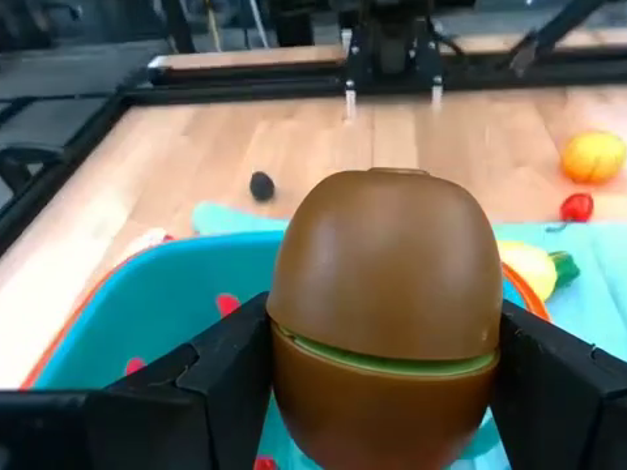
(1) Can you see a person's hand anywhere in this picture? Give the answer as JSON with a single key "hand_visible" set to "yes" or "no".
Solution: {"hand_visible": "no"}
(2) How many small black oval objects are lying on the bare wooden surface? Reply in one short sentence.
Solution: There is one small black oval object on the wooden surface.
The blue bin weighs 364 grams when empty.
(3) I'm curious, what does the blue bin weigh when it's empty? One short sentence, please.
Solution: The blue bin weighs 364 grams when empty.
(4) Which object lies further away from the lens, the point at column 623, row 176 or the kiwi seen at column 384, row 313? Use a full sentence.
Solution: Checking the point at column 623, row 176 against the kiwi seen at column 384, row 313, the farther from the camera turns out to be the point at column 623, row 176.
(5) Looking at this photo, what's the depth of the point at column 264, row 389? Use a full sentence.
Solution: From the viewpoint of this photo, the point at column 264, row 389 is 8.8 cm away.
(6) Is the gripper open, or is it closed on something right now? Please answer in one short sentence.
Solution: The gripper is closed around a brown, rounded object.
